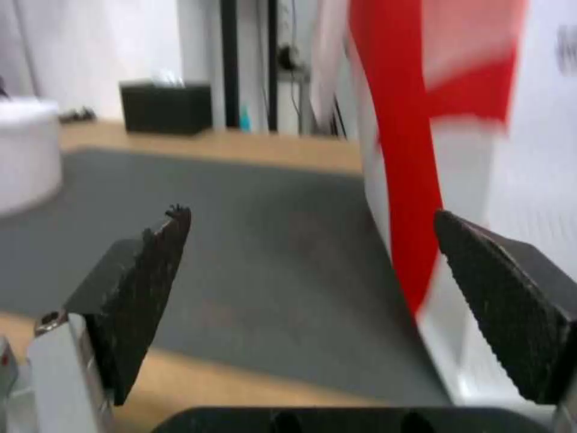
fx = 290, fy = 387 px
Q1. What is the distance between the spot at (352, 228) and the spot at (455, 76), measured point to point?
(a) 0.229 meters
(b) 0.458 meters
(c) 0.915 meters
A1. a

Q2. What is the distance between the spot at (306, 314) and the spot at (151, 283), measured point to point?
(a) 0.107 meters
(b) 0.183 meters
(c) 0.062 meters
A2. b

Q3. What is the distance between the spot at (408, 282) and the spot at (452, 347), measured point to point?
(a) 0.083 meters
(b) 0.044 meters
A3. b

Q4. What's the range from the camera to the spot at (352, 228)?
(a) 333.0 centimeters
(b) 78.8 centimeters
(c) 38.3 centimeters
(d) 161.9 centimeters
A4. c

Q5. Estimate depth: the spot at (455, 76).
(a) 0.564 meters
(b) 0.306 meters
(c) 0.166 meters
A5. c

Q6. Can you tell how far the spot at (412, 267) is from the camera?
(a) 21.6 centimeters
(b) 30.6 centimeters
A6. a

